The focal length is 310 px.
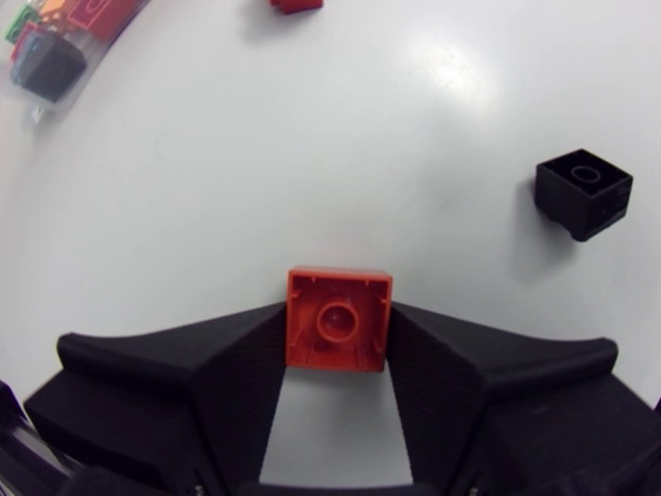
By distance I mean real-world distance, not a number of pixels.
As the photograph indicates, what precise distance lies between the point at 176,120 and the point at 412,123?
0.100 meters

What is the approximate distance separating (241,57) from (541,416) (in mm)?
153

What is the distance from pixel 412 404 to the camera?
7.2 centimetres

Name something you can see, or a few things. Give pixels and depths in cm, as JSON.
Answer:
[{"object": "black brick", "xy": [583, 192], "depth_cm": 7.9}, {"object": "red duplo brick", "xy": [339, 317], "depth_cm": 10.2}]

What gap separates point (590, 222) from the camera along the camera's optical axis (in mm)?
81

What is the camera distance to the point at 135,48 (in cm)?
11.7

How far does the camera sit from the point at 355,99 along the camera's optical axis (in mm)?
113

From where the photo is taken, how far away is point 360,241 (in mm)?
115

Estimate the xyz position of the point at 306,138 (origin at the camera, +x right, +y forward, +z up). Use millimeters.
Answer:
(-9, 115, 42)

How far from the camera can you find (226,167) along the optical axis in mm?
116

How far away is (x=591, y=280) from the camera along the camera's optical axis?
0.111 meters

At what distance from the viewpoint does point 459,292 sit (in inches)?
4.49

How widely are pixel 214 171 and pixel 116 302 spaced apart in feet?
0.259

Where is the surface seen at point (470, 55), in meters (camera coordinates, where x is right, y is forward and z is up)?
(0.063, 0.110, 0.085)

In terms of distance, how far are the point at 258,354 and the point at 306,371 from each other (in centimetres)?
5.1
